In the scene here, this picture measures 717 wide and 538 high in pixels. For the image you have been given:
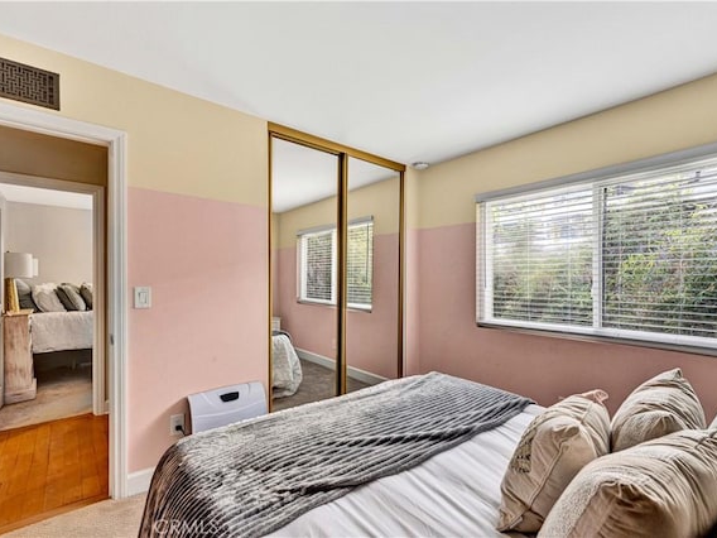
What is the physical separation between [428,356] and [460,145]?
81.4 inches

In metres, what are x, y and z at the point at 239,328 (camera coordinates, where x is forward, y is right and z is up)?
(2.49, -0.83, -0.42)

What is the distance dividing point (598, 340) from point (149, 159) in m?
3.13

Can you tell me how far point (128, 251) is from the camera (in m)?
2.05

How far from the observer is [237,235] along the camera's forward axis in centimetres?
248

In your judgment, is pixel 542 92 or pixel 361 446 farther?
pixel 542 92

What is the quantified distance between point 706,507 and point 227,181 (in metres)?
2.59

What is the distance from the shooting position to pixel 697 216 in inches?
81.7

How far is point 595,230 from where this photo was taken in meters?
2.49

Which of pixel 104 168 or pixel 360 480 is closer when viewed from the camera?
pixel 360 480

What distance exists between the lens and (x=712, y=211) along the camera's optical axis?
6.64 feet

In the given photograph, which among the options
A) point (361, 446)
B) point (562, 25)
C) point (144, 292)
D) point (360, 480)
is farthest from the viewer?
point (144, 292)

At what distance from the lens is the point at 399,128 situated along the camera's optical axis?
2.79 metres

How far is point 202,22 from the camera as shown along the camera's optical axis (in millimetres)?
1647

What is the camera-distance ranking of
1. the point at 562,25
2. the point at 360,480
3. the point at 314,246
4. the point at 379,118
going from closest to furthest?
the point at 360,480, the point at 562,25, the point at 379,118, the point at 314,246

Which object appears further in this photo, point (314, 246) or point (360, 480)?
point (314, 246)

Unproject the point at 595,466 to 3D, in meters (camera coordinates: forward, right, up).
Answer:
(0.83, 0.55, -0.46)

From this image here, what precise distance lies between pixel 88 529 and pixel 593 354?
3138 millimetres

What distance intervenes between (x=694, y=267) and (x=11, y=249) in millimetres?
8080

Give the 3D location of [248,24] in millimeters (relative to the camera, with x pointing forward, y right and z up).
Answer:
(1663, -515, 1141)

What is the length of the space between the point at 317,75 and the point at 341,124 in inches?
26.5

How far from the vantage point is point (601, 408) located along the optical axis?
1188 mm

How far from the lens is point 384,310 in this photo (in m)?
3.55
